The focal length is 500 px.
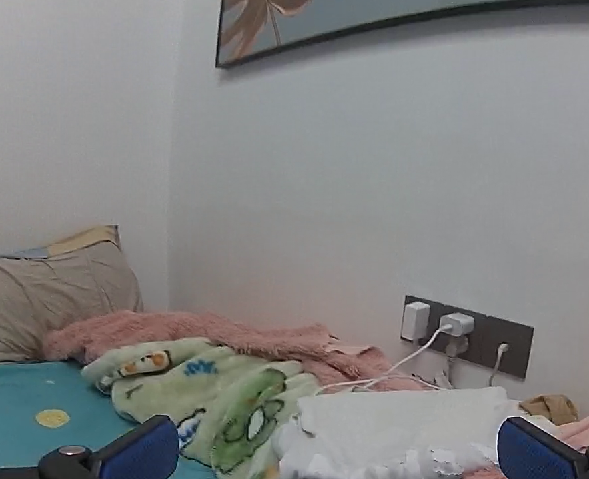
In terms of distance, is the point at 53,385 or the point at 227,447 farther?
the point at 53,385

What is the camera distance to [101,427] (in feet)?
2.741

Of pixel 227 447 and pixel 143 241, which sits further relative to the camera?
pixel 143 241

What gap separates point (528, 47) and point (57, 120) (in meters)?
1.280

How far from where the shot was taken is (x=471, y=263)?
2.578 feet

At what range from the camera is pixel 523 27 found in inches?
27.55

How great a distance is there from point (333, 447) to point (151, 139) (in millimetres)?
1334

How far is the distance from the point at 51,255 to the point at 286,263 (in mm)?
682

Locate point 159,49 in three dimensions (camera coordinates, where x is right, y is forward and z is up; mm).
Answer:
(-458, 1552, 646)

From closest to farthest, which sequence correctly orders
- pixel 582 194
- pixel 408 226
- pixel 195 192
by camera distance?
pixel 582 194
pixel 408 226
pixel 195 192

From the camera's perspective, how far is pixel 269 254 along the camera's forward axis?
1208mm

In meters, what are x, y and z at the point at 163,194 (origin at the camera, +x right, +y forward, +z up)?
(-0.437, 1.625, 0.156)

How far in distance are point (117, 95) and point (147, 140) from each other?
7.36 inches

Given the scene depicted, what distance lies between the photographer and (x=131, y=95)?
151.4 centimetres

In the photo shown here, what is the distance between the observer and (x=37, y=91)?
51.78 inches

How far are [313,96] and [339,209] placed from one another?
26.6cm

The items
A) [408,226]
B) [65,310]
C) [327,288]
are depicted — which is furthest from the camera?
[65,310]

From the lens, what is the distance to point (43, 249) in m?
1.296

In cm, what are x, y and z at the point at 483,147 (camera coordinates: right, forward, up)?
(30.5, 76.8, 15.8)

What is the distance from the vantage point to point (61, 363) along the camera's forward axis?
110.9cm

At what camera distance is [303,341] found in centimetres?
83.7

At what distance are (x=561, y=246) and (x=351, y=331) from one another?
476mm

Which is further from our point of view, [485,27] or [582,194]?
[485,27]
